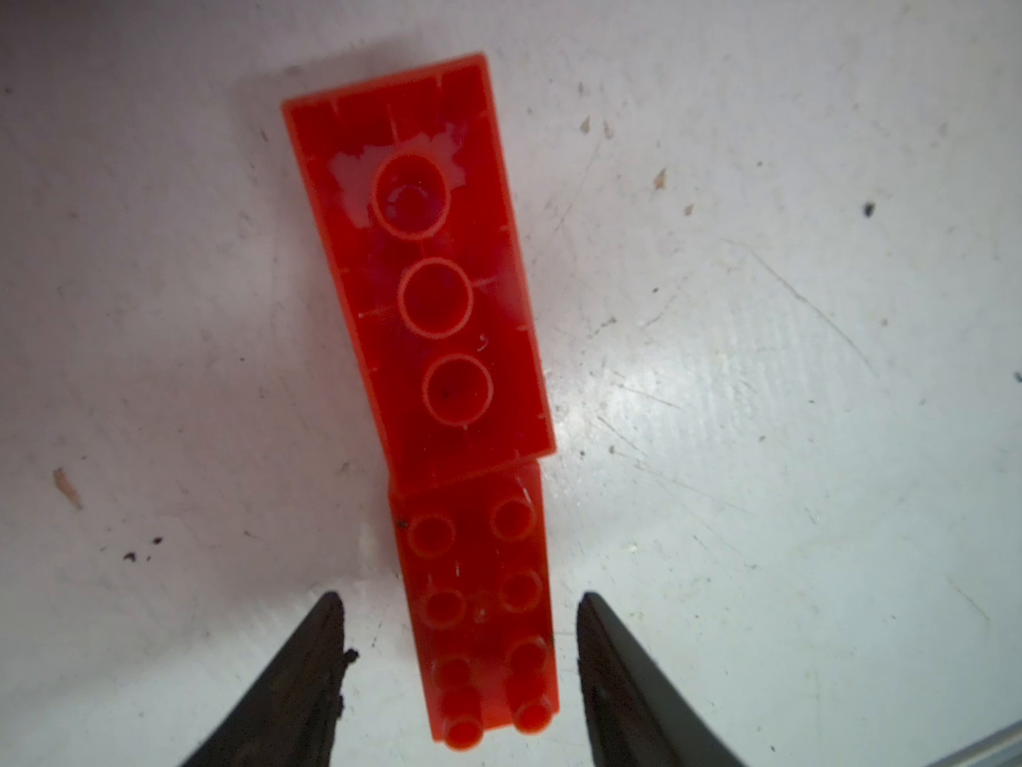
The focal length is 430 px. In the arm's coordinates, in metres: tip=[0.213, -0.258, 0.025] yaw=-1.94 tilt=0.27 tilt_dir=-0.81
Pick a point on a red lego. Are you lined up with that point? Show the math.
Red lego: pixel (399, 155)
Where the gripper would land: (454, 626)
Error right in the picture ≈ -0.009 m
Error up in the picture ≈ 0.088 m
Picture right, in the arm's axes = (cos(yaw), sin(yaw)) = (cos(-1.94), sin(-1.94)) = (-0.361, -0.933)
Picture up, in the arm's axes = (-sin(yaw), cos(yaw)) = (0.933, -0.361)
Move = error right * picture right + error up * picture up = -0.009 * (-0.361, -0.933) + 0.088 * (0.933, -0.361) = (0.085, -0.023) m
Goal = tip + move = (0.213, -0.258) + (0.085, -0.023) = (0.298, -0.281) m
Distance to move = sqrt(0.085^2 + (-0.023)^2) = 0.088 m
Lined up (within 0.02 m)? 0.088 >= 0.02, so no
